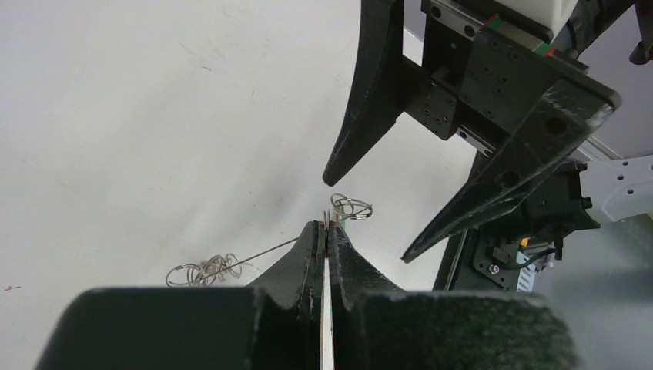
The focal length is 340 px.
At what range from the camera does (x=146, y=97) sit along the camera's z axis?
41.0cm

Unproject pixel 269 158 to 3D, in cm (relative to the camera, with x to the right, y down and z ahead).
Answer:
(-8.0, -3.7, 43.6)

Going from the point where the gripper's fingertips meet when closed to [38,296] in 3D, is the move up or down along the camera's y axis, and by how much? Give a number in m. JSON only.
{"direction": "down", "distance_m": 0.086}

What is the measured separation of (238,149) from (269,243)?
0.13 meters

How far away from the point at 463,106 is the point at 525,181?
0.07m

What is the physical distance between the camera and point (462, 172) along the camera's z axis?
53.3 cm

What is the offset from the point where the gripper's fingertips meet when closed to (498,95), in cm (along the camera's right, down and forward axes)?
(8.2, -6.2, 1.0)

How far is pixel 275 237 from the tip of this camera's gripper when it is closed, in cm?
26.8

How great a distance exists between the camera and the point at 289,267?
92 mm

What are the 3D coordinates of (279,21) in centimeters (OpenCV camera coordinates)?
(-8.0, -25.5, 51.2)

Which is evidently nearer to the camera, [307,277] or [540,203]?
[307,277]

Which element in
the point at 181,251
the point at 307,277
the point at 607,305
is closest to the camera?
the point at 307,277

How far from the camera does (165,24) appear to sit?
451 millimetres

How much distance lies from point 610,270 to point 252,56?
691mm

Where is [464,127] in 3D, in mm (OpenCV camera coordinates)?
(86, -38, 214)

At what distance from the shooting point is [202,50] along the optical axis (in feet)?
1.49

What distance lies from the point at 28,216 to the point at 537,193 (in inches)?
22.61

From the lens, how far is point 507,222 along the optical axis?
1.588 ft

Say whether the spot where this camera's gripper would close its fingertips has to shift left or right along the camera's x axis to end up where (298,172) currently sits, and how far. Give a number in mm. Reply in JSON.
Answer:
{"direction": "left", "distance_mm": 42}

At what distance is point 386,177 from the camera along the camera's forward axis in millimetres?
484

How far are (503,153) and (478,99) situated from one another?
36 mm

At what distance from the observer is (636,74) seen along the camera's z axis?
548 mm

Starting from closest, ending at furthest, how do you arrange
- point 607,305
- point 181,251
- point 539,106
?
1. point 539,106
2. point 181,251
3. point 607,305

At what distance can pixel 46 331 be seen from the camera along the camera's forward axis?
308 mm

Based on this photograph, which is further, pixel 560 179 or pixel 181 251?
pixel 560 179

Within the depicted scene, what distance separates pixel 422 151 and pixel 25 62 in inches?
20.47

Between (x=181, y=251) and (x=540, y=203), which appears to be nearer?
(x=181, y=251)
